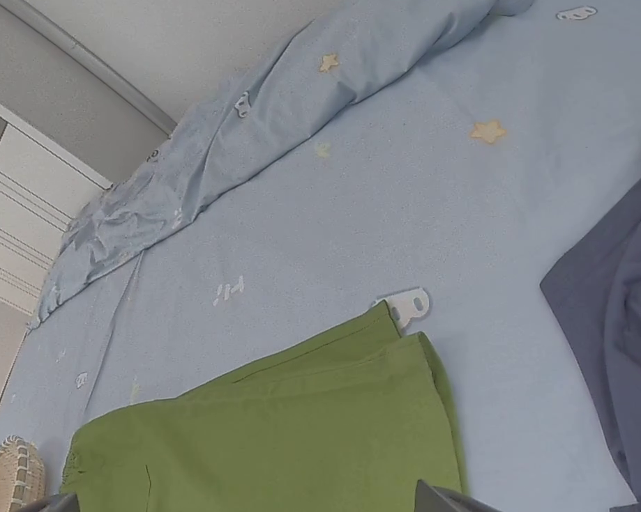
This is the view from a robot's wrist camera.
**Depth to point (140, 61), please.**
1393 mm.

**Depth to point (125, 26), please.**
1265 mm.

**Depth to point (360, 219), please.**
382 mm.

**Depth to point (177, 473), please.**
282 mm.

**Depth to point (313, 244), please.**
401 mm.

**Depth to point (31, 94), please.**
1061 mm.

